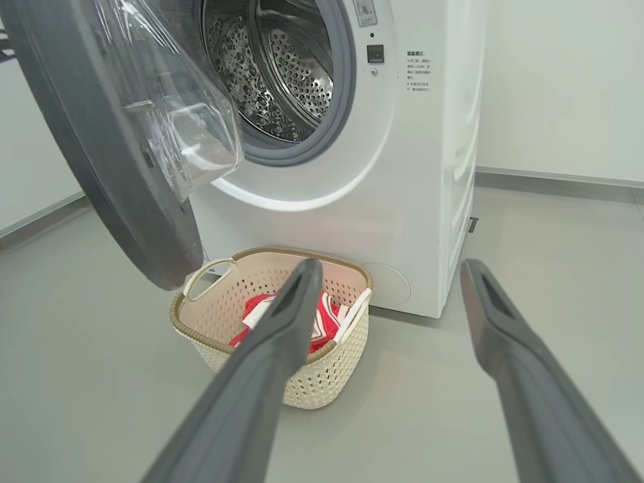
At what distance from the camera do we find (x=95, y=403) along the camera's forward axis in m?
0.616

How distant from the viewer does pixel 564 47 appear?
761 mm

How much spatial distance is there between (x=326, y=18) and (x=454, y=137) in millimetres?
227

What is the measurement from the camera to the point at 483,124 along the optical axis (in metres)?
0.947

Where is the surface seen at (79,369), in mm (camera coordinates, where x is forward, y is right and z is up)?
(687, -431, -229)

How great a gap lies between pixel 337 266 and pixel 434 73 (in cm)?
33.3

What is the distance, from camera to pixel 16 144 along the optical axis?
1098 millimetres

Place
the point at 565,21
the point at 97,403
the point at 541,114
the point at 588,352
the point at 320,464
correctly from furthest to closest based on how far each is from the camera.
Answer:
the point at 541,114 > the point at 565,21 > the point at 97,403 > the point at 588,352 > the point at 320,464

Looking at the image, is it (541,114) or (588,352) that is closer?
(588,352)

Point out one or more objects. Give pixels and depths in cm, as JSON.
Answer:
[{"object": "washing machine", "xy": [421, 157], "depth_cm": 46.8}]

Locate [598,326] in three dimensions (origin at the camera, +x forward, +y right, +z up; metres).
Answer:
(0.571, 0.502, -0.153)

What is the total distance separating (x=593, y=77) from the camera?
760mm

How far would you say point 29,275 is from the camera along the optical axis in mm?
992

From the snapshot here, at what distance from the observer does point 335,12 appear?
440mm

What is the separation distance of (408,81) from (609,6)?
639mm

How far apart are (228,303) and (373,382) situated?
0.288 metres

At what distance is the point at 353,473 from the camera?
453 millimetres

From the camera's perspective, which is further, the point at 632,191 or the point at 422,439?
the point at 632,191
